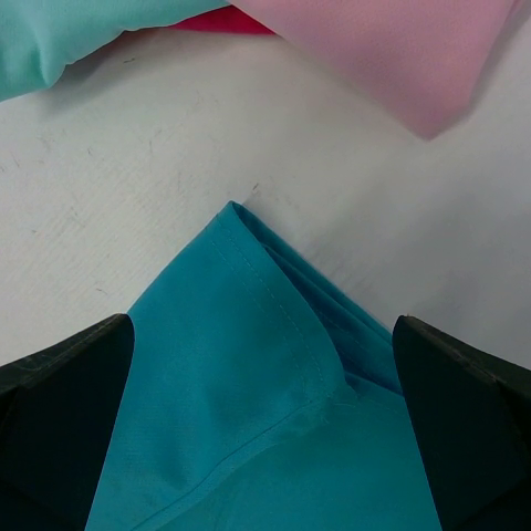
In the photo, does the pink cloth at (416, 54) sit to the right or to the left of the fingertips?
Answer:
right
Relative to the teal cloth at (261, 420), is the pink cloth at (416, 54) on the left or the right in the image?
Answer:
right
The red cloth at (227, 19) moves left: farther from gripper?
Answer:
yep
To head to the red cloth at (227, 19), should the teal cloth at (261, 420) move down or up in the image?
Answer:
up
